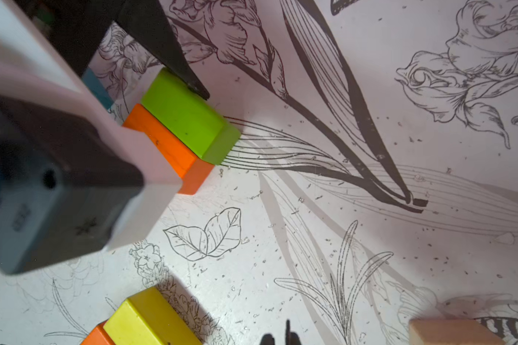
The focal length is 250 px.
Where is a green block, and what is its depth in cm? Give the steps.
Pixel: (200, 126)
Edge pixels: (175, 134), (204, 101)
Size in pixels = √((204 - 175)² + (134 - 101)²) = 44 px
Actual size ≈ 2.9 cm
Distance from the camera = focal length · actual size / size in pixels = 250 · 2.9 / 44 = 16.5 cm
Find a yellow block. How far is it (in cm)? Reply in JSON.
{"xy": [156, 341], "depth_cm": 16.9}
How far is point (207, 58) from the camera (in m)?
0.198
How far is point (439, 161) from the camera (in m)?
0.167
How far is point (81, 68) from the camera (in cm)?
11.2
